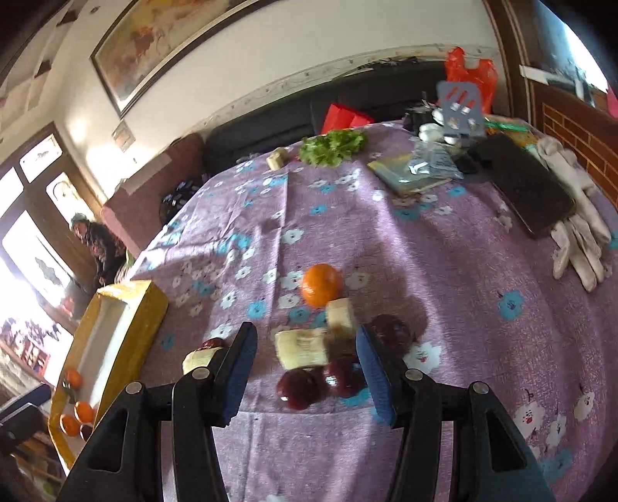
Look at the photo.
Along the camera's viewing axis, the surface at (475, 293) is 15 centimeters out.
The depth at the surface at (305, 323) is 19 centimeters.
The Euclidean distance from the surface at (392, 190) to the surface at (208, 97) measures 180 centimeters.
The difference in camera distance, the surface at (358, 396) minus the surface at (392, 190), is -13 centimeters.
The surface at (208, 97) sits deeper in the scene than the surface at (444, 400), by 128 centimeters.
